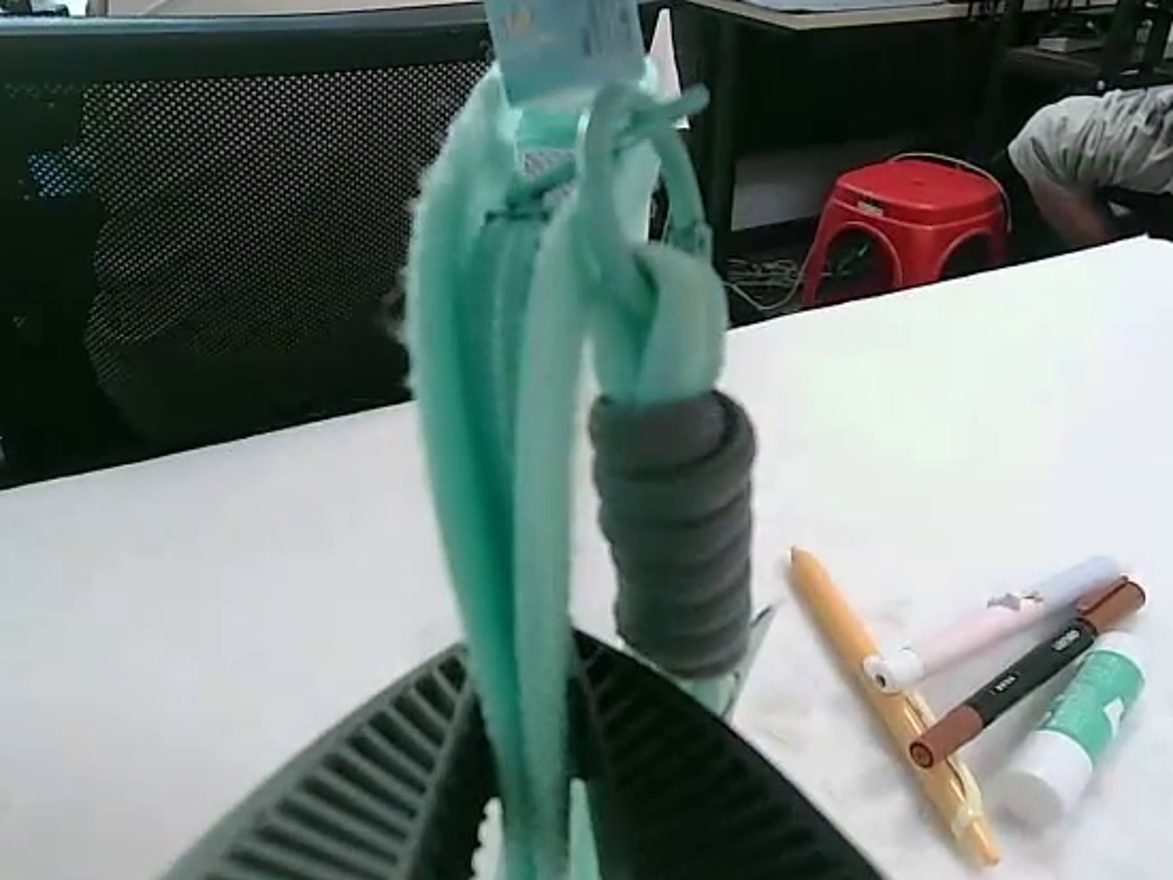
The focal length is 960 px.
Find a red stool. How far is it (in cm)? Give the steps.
Pixel: (922, 209)
Opposite edges: (815, 239), (1006, 204)
Size in the image = √((1006 − 815)² + (239 − 204)²) = 194 px
Actual size ≈ 36.6 cm
Depth = focal length × actual size ÷ size in the image = 960 × 36.6 ÷ 194 = 181.1 cm
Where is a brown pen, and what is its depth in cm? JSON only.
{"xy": [1101, 610], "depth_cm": 34.1}
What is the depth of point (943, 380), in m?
0.517
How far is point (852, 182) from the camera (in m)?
1.915
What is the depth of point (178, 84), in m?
0.499
